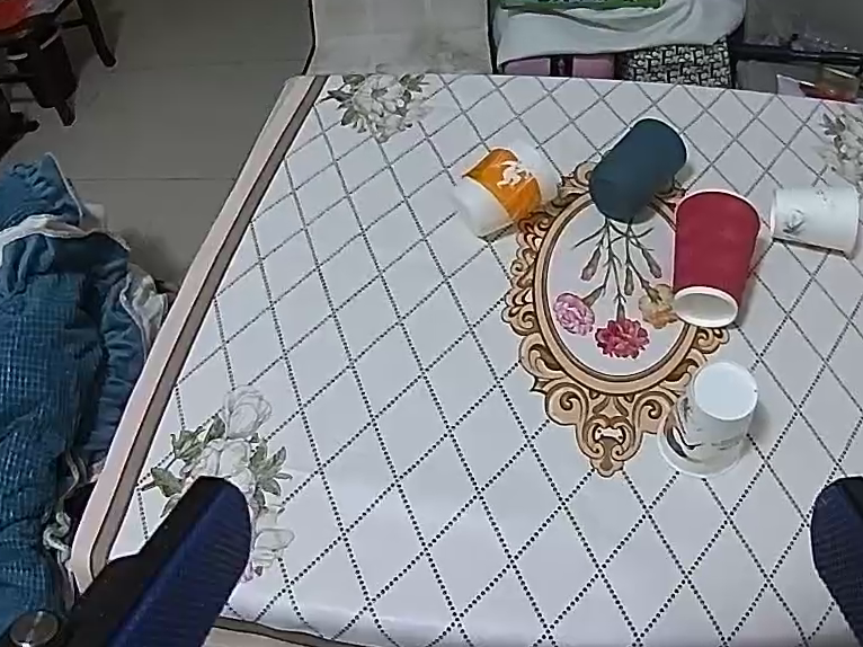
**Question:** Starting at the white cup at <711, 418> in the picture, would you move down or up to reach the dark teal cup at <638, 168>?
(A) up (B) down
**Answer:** A

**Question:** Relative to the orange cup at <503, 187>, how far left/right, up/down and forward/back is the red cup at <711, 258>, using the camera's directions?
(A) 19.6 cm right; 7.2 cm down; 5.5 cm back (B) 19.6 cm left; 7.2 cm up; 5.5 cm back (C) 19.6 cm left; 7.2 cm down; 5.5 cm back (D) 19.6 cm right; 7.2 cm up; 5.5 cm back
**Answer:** A

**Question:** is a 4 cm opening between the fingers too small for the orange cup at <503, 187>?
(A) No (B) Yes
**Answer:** B

